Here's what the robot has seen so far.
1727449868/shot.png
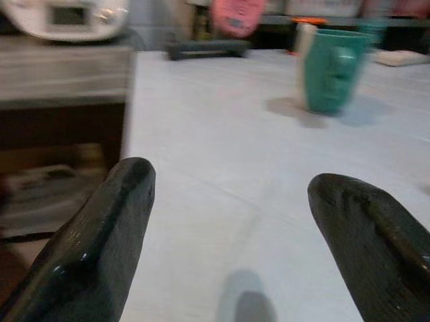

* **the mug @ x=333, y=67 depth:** 0.30 m.
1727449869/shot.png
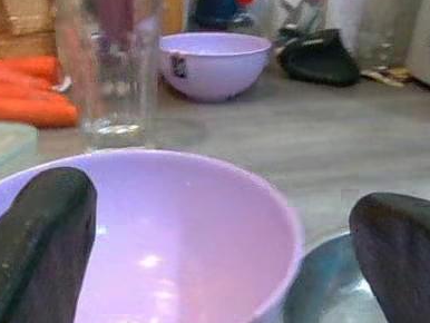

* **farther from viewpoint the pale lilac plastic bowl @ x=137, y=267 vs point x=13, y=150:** Point x=13, y=150.
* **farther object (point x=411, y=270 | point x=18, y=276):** Point x=411, y=270.
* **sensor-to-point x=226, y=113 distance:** 0.50 m.
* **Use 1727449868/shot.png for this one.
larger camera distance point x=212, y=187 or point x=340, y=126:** Point x=340, y=126.
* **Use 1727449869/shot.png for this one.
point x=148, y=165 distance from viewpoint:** 0.24 m.
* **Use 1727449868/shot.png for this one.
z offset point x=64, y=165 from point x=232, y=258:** 0.79 m.
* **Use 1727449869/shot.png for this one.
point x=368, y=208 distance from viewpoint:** 0.10 m.
